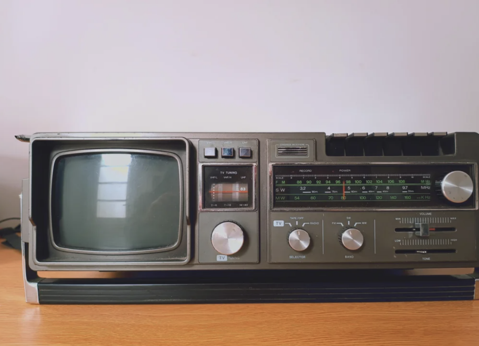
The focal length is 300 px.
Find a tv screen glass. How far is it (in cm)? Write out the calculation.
Location: (116, 201)
Edges: (52, 203), (180, 200)
Span in the image = sqrt((180 - 52)**2 + (203 - 200)**2) = 128 px
Physical span ~ 10.5 cm
Distance = focal length * physical span / span in the image = 300 * 10.5 / 128 = 24.6 cm
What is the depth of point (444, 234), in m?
0.238
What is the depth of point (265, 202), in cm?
24.1
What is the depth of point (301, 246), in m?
0.232
